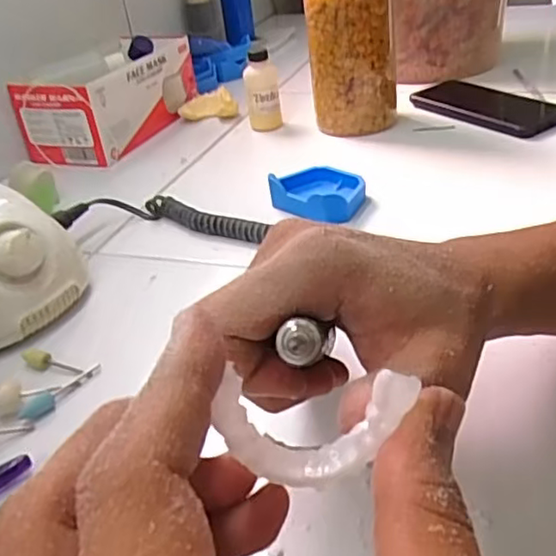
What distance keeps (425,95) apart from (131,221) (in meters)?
0.361

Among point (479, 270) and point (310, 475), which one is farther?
point (479, 270)

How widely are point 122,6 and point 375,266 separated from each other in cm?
74.1

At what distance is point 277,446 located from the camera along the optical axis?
0.169 metres

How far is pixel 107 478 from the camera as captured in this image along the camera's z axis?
118mm

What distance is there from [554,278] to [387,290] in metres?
0.102

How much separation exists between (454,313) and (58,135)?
533 mm

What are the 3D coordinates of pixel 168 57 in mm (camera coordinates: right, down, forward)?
(-128, -260, 723)

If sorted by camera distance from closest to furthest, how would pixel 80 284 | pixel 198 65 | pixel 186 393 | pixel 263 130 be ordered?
1. pixel 186 393
2. pixel 80 284
3. pixel 263 130
4. pixel 198 65

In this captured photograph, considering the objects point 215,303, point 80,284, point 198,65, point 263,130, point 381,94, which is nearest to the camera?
point 215,303

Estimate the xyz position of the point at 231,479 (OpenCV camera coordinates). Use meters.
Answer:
(-0.012, 0.051, 0.166)

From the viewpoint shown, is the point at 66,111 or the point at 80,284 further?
the point at 66,111

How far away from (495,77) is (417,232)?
271mm

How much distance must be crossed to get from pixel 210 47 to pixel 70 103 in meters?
0.293

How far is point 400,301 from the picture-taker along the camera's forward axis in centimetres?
22.3

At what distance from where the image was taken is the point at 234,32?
1.015 m

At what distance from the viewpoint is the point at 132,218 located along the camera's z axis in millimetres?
537

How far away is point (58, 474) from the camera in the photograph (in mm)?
137

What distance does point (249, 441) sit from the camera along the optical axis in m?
0.163

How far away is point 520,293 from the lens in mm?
266

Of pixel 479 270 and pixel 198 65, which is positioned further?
pixel 198 65

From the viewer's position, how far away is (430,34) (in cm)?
72.9

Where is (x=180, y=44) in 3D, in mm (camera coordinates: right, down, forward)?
(-119, -284, 743)
